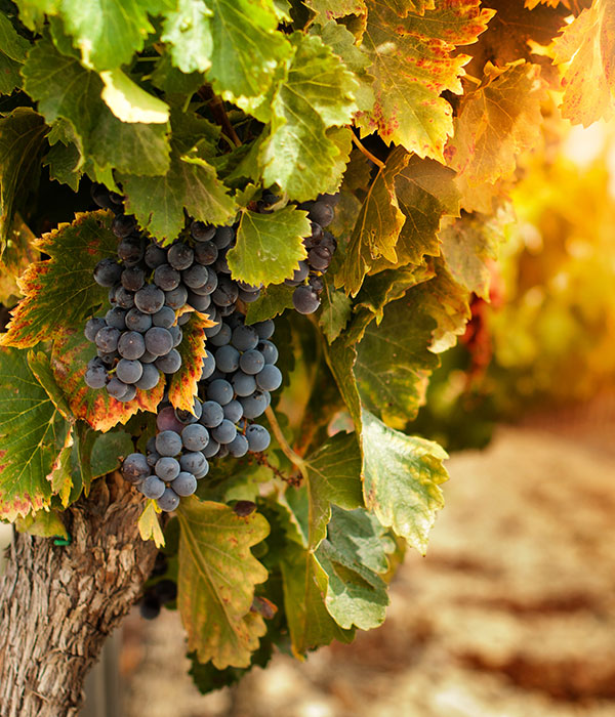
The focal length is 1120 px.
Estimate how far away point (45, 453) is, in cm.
56.9
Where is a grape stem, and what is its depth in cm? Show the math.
Position in the image: (285, 443)
Edge pixels: (265, 409), (306, 478)
Size in pixels = sqrt((306 - 265)^2 + (478 - 409)^2) = 80 px
Actual size ≈ 4.6 cm
Depth = focal length * actual size / size in pixels = 1120 * 4.6 / 80 = 64.4 cm
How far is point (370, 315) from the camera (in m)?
0.589
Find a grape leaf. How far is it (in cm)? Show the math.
Position in the image: (218, 582)
Edge pixels: (214, 504), (224, 666)
Size in pixels = sqrt((224 - 214)^2 + (666 - 504)^2) = 162 px
Actual size ≈ 9.4 cm
Depth = focal length * actual size / size in pixels = 1120 * 9.4 / 162 = 65.0 cm
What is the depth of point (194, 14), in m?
0.471
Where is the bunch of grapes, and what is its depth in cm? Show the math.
Position in the image: (315, 255)
Edge pixels: (302, 312), (326, 195)
Size in pixels = sqrt((326 - 302)^2 + (312 - 195)^2) = 119 px
Actual size ≈ 5.9 cm
Depth = focal length * actual size / size in pixels = 1120 * 5.9 / 119 = 55.5 cm
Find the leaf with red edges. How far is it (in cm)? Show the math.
Position in the image: (92, 397)
Edge pixels: (52, 350), (130, 417)
Size in pixels = sqrt((130 - 52)^2 + (417 - 350)^2) = 103 px
Actual size ≈ 5.1 cm
Depth = focal length * actual size / size in pixels = 1120 * 5.1 / 103 = 55.5 cm
